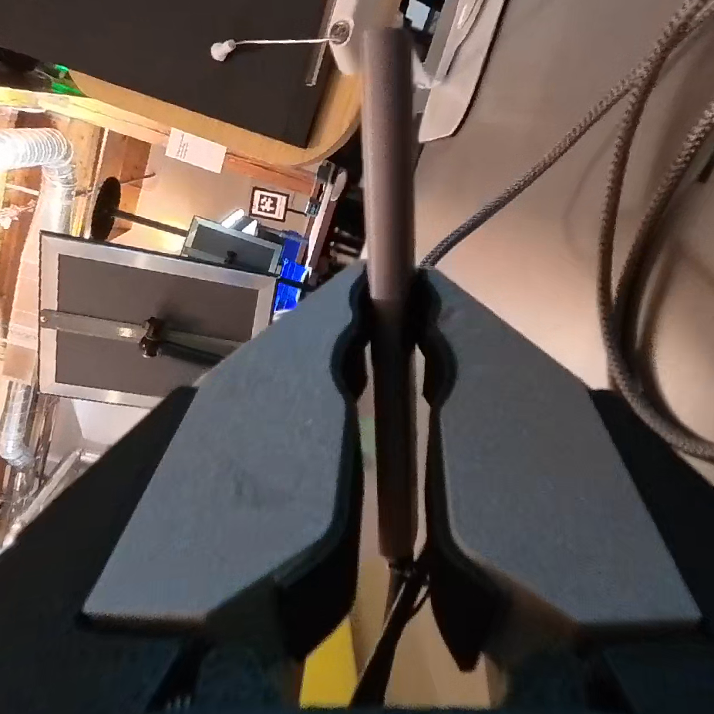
* **more distant: pixel (533, 401) or pixel (586, 320):** pixel (586, 320)
* **Euclidean pixel (586, 320)–the thin dark hub located at (387, 181):** 4 inches
* **distance camera to the thin dark hub located at (387, 181):** 4 inches
* **pixel (542, 72) distance to camera:** 11 inches
* **larger camera distance pixel (151, 671) or pixel (518, 184):** pixel (518, 184)
* **camera proximity pixel (321, 245) vs pixel (263, 513):** pixel (263, 513)
* **distance between pixel (518, 184) and pixel (151, 671):** 9 inches
